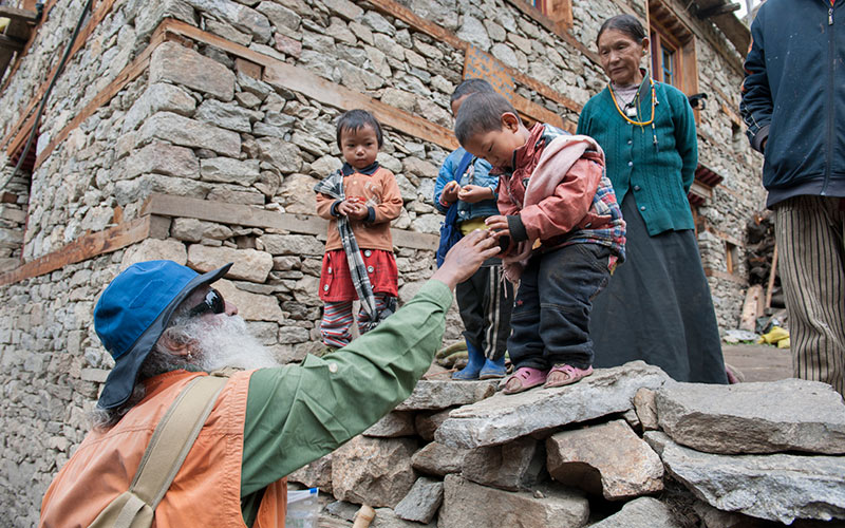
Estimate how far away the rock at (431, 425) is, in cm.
237.3
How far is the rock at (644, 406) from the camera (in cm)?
189.4
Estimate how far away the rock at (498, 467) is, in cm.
182.9
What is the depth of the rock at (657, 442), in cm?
174.5
